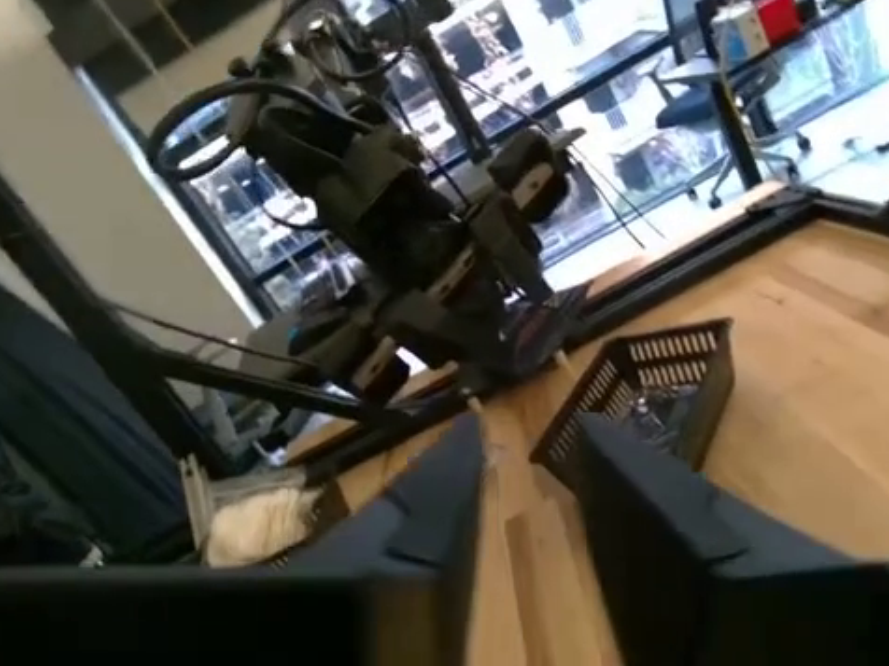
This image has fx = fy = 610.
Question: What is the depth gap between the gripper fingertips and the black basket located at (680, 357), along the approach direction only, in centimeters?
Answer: In the gripper's forward direction, the gap from the tips to the black basket located at (680, 357) measures 35.4 cm.

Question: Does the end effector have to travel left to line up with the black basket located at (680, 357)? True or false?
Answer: False.

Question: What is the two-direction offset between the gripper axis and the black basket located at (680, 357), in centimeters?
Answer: To line the gripper up with the black basket located at (680, 357) in its own frame, it should move 15.1 cm right and 13.6 cm down.

